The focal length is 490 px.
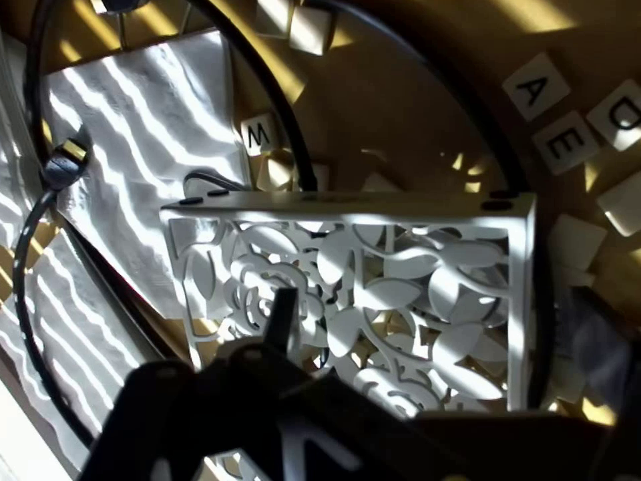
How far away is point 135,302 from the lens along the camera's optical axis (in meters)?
0.347

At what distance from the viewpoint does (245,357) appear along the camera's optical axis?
11.4 cm

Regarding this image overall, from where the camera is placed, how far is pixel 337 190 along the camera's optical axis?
24.9cm

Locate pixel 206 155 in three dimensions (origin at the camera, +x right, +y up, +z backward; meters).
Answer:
(-0.064, 0.048, -0.279)

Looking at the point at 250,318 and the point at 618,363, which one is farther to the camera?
the point at 250,318

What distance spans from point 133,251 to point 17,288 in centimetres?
12.9

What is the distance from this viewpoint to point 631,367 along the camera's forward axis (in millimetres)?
121

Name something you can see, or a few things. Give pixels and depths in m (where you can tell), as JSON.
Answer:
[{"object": "black cable", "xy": [470, 107]}, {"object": "white openwork box", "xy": [412, 280], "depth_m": 0.186}]

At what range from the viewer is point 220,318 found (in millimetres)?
238

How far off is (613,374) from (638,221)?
0.268 feet

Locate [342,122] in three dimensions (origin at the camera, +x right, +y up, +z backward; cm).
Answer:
(1.1, 5.8, -23.9)

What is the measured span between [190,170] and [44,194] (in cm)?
12.8

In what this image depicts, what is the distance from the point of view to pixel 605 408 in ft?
0.669

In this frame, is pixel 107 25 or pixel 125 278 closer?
pixel 107 25

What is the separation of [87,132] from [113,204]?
49 mm

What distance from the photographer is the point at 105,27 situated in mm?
300

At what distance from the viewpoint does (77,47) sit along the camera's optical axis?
0.316 m

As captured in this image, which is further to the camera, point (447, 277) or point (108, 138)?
point (108, 138)
